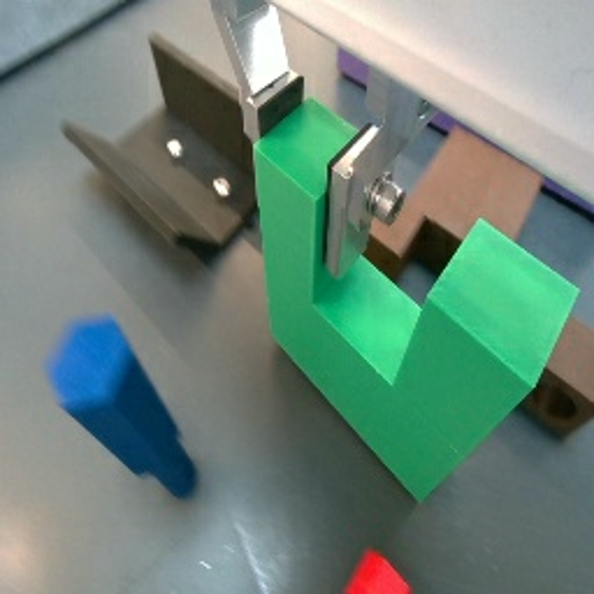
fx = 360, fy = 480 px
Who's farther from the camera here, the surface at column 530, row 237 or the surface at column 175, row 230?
The surface at column 530, row 237

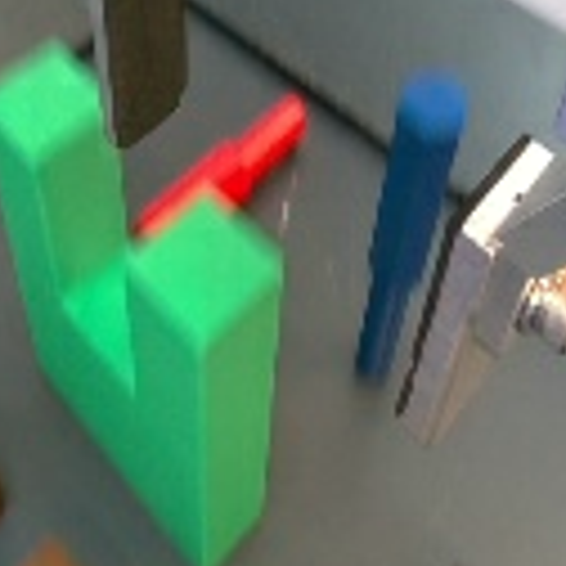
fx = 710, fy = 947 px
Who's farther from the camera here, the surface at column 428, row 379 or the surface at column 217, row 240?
The surface at column 217, row 240

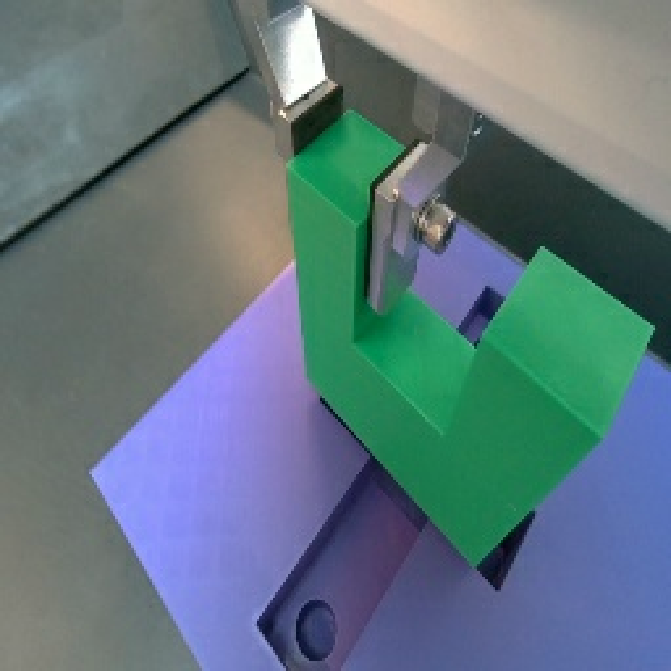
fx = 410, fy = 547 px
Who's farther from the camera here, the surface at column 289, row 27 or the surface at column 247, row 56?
The surface at column 247, row 56

